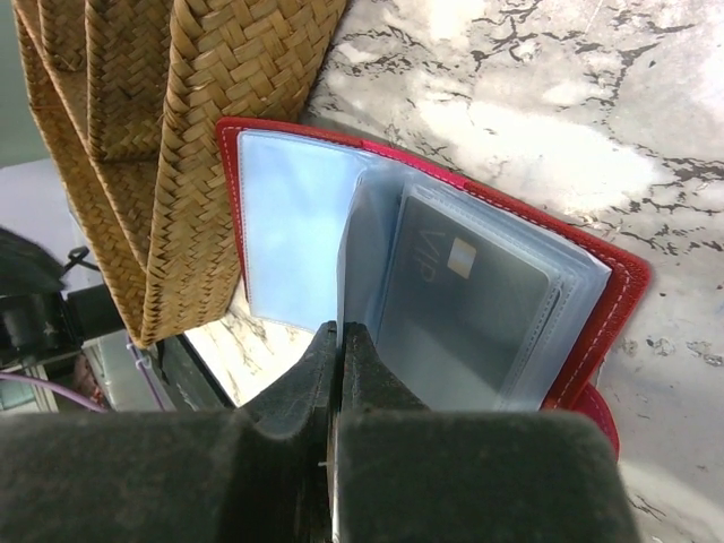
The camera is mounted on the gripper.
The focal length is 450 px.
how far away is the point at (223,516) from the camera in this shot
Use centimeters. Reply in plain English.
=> Around 3 cm.
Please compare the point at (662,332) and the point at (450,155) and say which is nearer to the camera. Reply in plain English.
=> The nearer one is the point at (662,332).
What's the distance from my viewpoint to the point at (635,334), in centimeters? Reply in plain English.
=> I'd say 12 cm.
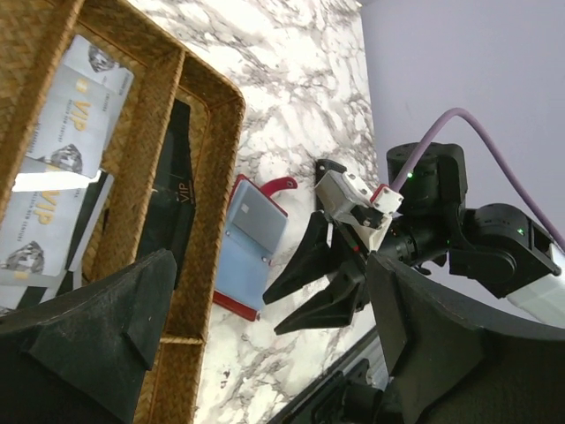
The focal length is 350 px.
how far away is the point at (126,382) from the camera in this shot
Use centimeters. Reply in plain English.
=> Around 11 cm.
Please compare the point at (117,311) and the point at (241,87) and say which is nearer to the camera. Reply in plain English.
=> The nearer one is the point at (117,311).
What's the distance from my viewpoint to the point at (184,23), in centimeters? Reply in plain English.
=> I'd say 39 cm.
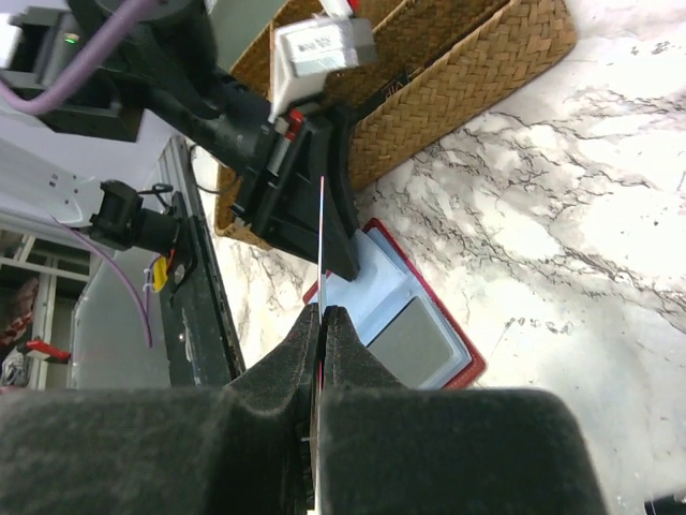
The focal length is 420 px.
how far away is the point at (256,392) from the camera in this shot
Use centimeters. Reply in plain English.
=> Around 8 cm.
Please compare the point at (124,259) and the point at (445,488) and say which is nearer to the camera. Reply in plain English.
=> The nearer one is the point at (445,488).
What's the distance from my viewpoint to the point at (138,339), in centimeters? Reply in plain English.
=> I'd say 69 cm.
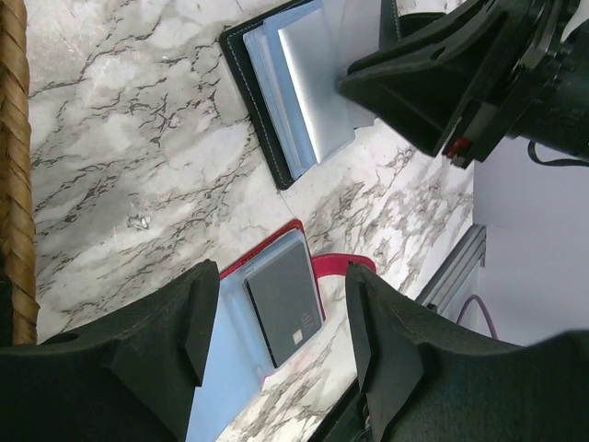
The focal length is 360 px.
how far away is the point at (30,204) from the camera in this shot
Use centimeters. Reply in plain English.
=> Around 10 cm.
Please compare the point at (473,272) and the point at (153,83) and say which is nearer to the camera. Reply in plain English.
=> The nearer one is the point at (153,83).
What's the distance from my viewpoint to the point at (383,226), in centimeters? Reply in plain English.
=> I'd say 38 cm.
